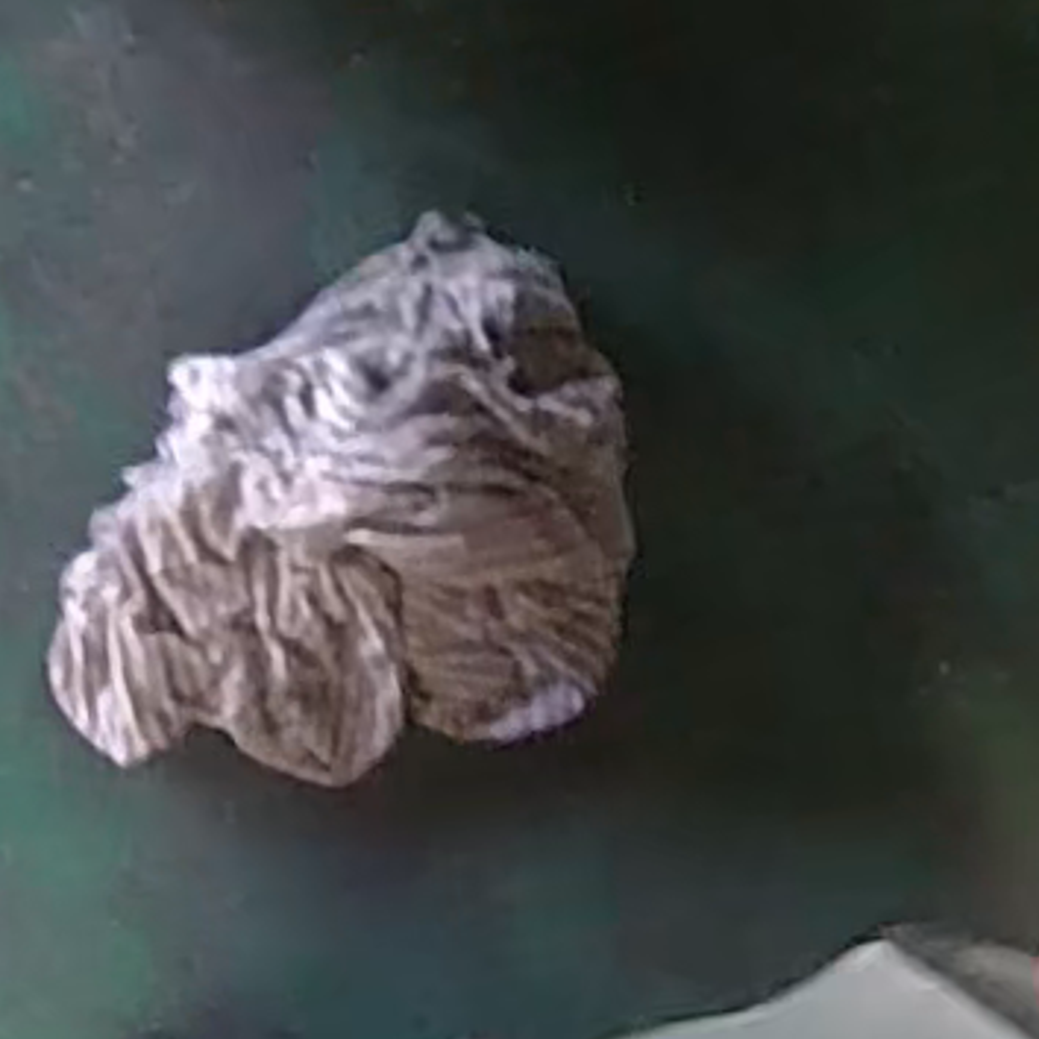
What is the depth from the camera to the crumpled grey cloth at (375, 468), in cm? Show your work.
Opposite edges: (64, 567), (633, 567)
True size parallel to the image plane ≈ 16.8 cm
Size in pixels = 633 - 64 = 569 px
Focal length ≈ 1730 px
Depth = focal length × true size / size in pixels = 1730 × 16.8 / 569 = 51.1 cm
